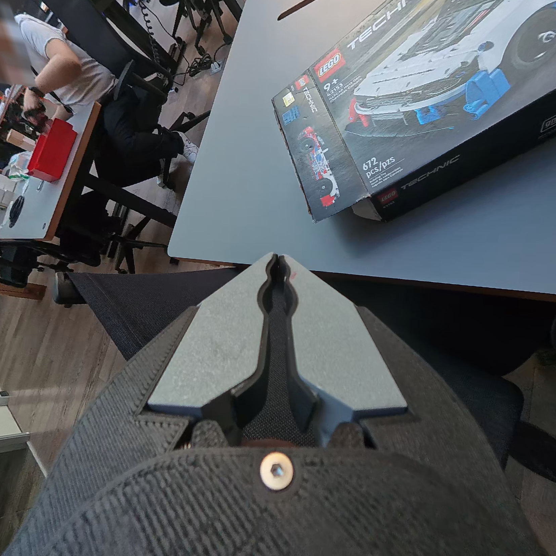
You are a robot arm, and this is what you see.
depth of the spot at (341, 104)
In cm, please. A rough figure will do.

Approx. 36 centimetres.

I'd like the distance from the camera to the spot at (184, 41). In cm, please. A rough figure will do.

Approx. 284 centimetres.

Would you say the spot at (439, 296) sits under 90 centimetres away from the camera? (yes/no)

Yes.

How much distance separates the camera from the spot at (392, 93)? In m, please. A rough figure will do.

Approx. 0.32 metres.

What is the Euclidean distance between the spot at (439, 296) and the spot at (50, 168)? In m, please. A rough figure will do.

Approx. 1.78 metres.

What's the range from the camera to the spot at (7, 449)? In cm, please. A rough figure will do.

Approx. 248 centimetres.

